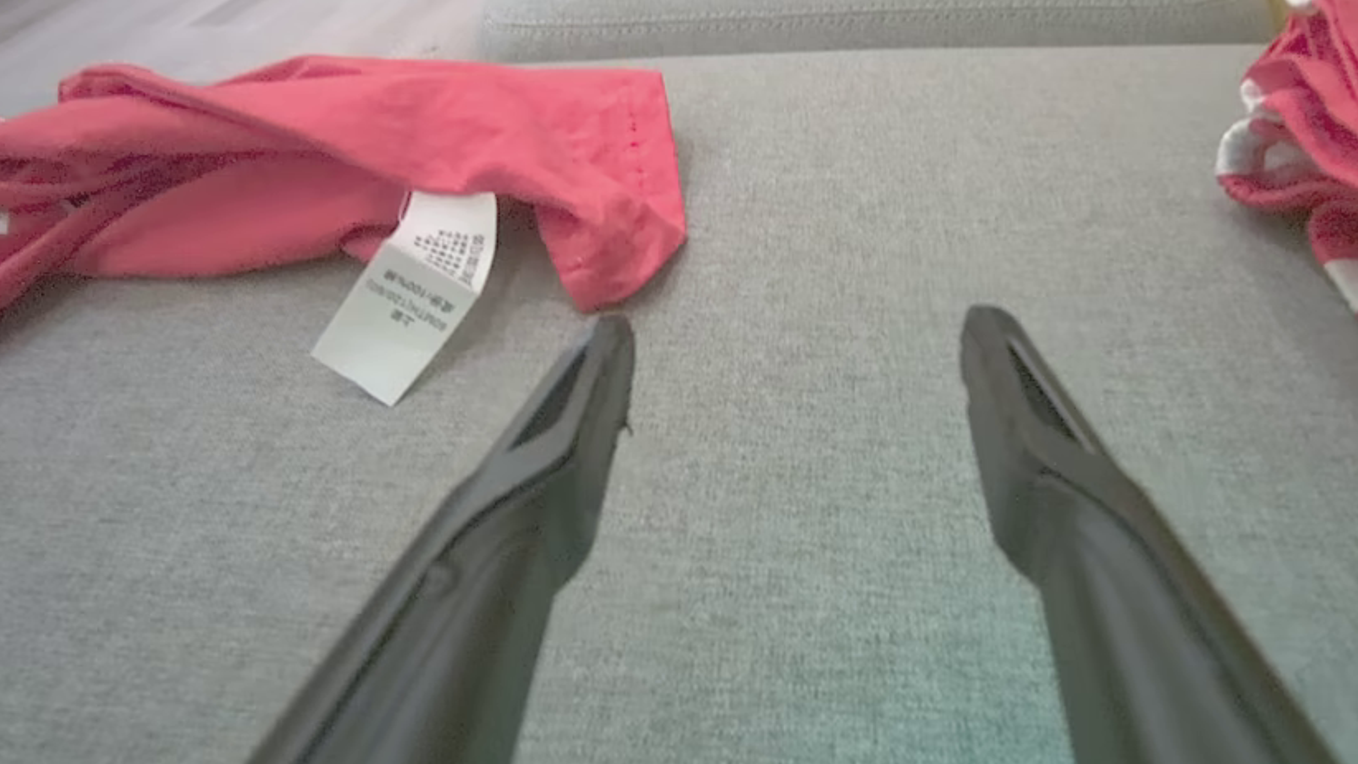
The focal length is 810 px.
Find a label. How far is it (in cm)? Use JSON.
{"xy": [428, 268], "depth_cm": 19.9}
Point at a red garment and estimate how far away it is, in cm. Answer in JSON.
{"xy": [164, 177], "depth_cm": 23.5}
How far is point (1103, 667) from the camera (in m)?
0.06
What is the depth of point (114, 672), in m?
0.15
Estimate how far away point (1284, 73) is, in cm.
20.7
